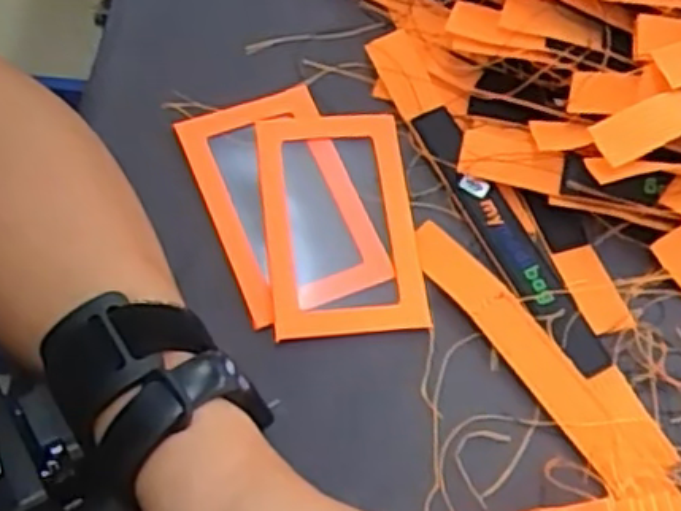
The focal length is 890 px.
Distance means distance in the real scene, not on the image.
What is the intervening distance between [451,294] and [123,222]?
13.8 cm

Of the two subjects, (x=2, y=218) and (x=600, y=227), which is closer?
(x=2, y=218)

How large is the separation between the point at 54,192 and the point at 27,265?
0.032 metres

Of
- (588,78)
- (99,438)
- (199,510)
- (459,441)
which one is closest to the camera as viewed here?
(199,510)

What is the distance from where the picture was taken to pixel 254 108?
0.400 meters

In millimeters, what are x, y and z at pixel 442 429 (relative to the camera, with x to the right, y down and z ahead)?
(40, 68, 347)

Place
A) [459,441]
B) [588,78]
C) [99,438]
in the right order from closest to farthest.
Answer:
[99,438] → [459,441] → [588,78]

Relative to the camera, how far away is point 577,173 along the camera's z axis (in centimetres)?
37.9

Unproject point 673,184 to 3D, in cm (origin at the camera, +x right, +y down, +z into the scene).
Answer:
(14.0, -3.0, 37.2)

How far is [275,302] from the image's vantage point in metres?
0.362

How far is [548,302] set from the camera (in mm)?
368

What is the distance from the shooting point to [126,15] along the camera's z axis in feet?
1.406

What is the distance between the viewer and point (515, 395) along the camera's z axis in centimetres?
35.5

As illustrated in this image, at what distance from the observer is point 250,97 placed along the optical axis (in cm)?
41.0

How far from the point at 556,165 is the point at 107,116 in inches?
7.93

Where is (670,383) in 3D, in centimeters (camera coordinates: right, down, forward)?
(13.5, 5.2, 36.2)

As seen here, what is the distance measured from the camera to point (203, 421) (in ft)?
0.874

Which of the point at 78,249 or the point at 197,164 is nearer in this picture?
the point at 78,249

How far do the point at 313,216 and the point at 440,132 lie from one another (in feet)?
0.234

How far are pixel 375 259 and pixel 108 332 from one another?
0.432 ft

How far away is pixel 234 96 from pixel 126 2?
0.251 feet

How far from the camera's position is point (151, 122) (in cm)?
40.4

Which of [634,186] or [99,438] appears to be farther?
[634,186]
